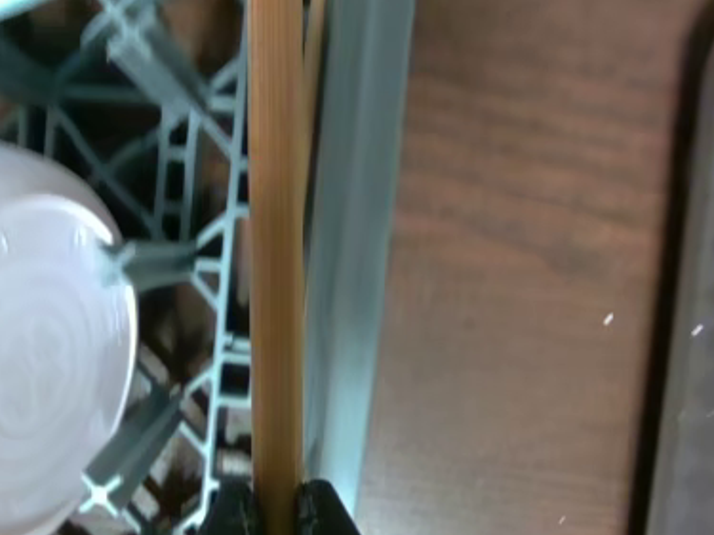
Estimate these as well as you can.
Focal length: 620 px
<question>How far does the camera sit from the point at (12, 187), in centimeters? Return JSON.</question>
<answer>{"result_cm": 13.0}</answer>
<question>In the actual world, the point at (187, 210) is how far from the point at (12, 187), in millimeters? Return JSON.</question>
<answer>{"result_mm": 86}</answer>
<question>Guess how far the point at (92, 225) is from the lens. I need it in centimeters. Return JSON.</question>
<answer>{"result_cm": 15.8}</answer>
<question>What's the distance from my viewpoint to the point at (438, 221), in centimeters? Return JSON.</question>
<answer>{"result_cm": 23.2}</answer>
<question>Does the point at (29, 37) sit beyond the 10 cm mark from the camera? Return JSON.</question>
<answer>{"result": true}</answer>
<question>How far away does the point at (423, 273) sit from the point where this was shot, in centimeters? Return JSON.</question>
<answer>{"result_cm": 23.2}</answer>
